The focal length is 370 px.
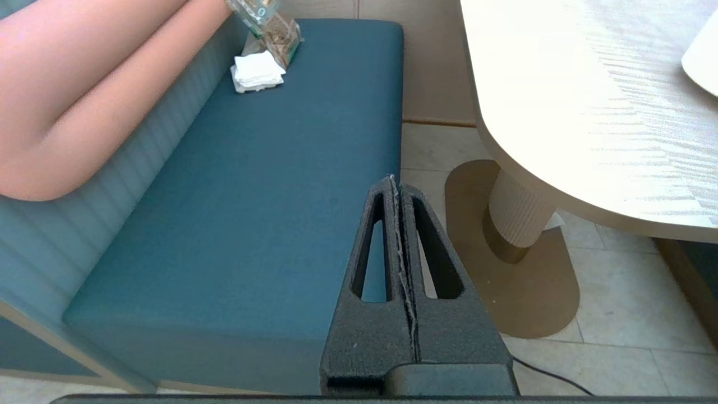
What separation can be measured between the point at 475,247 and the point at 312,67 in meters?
0.77

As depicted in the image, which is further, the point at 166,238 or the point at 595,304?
the point at 595,304

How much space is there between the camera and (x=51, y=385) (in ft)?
2.99

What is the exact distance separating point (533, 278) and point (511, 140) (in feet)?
2.79

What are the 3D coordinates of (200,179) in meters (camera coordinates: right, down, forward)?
(-0.347, -0.058, 0.780)

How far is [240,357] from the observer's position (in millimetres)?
637

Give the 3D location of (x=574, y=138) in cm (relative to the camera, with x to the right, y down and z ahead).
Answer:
(23.7, -7.6, 40.2)

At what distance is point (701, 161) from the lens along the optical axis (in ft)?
1.26

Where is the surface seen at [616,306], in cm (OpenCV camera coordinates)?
(76.9, 30.1, 108.7)

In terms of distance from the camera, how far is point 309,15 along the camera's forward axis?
1.45m

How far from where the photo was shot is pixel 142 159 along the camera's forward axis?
75.5cm

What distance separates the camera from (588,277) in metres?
1.15

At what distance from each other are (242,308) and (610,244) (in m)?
1.23

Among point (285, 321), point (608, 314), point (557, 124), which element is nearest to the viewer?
point (557, 124)

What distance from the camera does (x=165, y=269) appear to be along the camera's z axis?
632 millimetres

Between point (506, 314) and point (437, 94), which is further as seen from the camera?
point (437, 94)

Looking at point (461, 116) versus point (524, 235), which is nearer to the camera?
point (524, 235)

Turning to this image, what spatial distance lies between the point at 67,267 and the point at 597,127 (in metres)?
0.81

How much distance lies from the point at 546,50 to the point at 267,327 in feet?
1.98

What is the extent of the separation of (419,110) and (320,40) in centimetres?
63.0

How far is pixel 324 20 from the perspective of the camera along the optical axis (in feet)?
4.47

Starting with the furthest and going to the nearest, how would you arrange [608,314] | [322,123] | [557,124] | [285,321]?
[608,314]
[322,123]
[285,321]
[557,124]

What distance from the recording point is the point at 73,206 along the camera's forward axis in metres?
0.59
